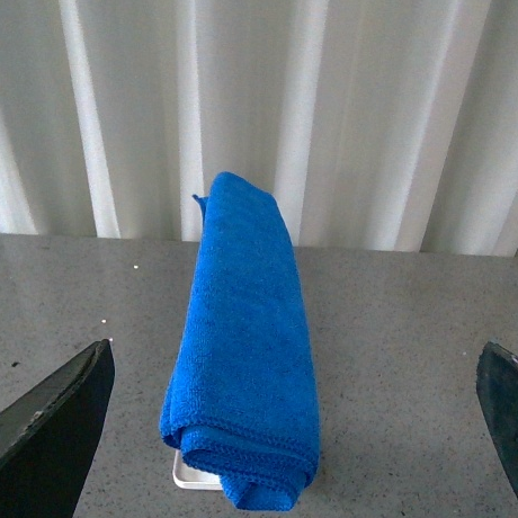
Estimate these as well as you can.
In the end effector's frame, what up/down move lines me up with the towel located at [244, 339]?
The gripper should go 5.2 inches down.
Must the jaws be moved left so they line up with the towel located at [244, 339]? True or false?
true
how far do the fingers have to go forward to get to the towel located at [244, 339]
Around 6.6 inches to go.
